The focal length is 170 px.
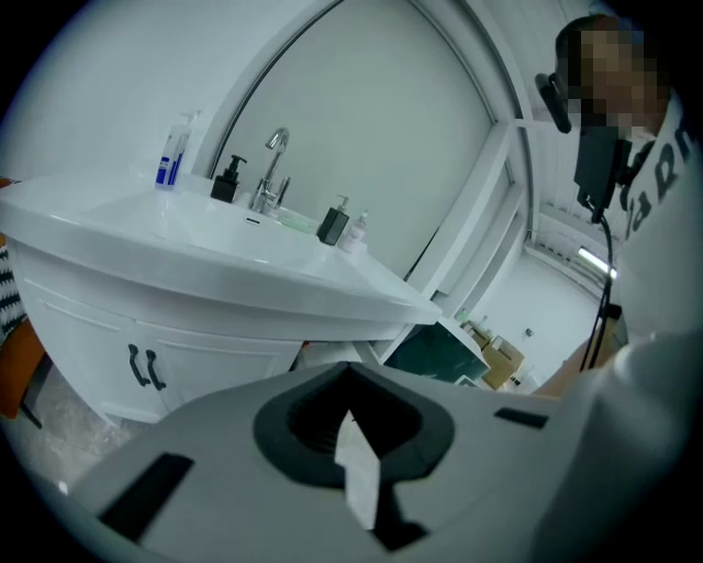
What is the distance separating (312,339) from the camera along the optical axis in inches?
12.36

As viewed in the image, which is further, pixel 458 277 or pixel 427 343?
pixel 458 277

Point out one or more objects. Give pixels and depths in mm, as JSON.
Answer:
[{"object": "tap", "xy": [272, 165], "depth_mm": 428}]

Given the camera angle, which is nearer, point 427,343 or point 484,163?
point 427,343

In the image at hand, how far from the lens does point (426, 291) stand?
1381mm

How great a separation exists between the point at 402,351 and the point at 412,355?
0.084 meters

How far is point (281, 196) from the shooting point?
1.547ft

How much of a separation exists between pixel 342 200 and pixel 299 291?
0.798 m

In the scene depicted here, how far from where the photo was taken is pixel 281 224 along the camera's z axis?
0.506 metres

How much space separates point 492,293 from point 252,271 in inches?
142.62

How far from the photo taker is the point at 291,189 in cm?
70.9

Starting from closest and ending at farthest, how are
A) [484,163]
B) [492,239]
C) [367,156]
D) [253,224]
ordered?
[253,224], [367,156], [484,163], [492,239]

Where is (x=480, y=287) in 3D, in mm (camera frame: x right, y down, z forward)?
(2120, 93, 2280)

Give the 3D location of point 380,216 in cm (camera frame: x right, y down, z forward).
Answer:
(20.0, -42.2, 101.4)

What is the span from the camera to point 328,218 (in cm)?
60.5

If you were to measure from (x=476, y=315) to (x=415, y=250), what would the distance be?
226.3 centimetres

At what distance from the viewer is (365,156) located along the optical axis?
2.493 feet

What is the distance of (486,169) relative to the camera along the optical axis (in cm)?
102.7
